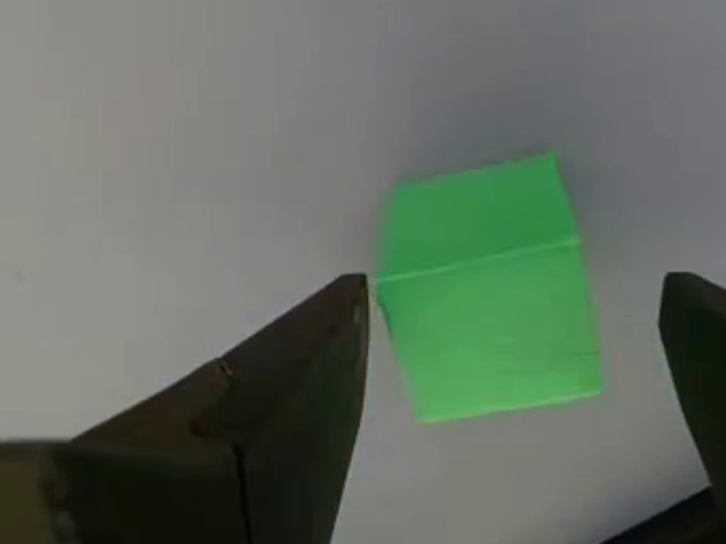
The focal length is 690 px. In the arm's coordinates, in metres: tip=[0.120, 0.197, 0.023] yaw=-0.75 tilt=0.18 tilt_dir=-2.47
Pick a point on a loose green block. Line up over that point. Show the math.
Loose green block: pixel (489, 290)
Spot straight below the gripper: (516, 297)
Gap right in the picture ≈ -0.004 m
Gap up in the picture ≈ 0.006 m
Picture right, in the arm's axes = (cos(yaw), sin(yaw)) = (cos(-0.75), sin(-0.75)) = (0.732, -0.682)
Picture up, in the arm's axes = (-sin(yaw), cos(yaw)) = (0.682, 0.732)
Move = gap right * picture right + gap up * picture up = -0.004 * (0.732, -0.682) + 0.006 * (0.682, 0.732) = (0.001, 0.007) m
Target = tip + move = (0.120, 0.197) + (0.001, 0.007) = (0.121, 0.204) m
Length of the move = sqrt(0.001^2 + 0.007^2) = 0.007 m
Lined up before the move (within 0.02 m)? 0.007 < 0.02, so yes
